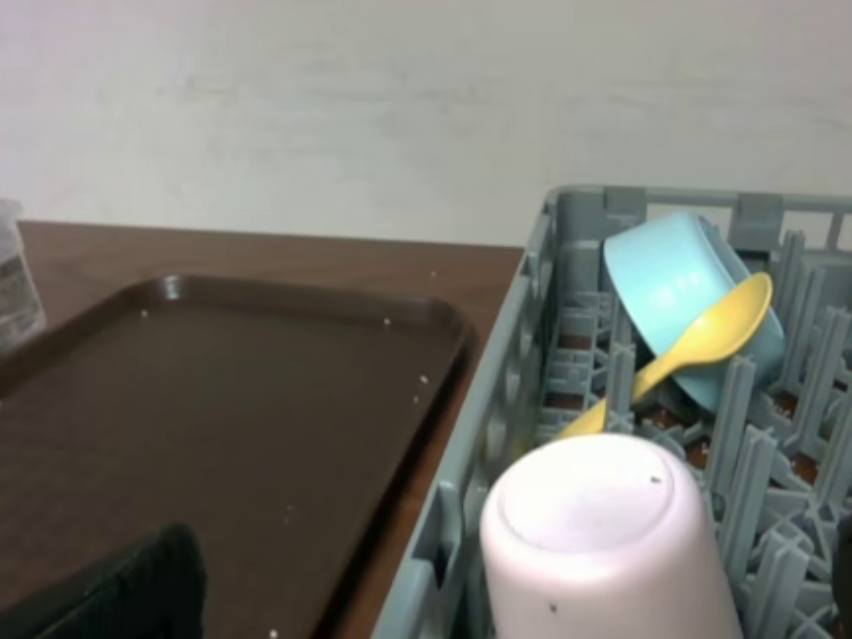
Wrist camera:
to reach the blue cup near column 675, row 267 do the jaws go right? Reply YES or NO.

YES.

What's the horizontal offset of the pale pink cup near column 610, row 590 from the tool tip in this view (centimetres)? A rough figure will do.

2 centimetres right.

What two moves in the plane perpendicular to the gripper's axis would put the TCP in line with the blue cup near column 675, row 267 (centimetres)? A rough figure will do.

8 centimetres right / 3 centimetres down.

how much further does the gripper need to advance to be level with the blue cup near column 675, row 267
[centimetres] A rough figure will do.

24 centimetres.

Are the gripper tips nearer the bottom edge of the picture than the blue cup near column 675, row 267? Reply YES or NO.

YES.

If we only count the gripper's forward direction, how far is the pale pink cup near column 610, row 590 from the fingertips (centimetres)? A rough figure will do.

3 centimetres.

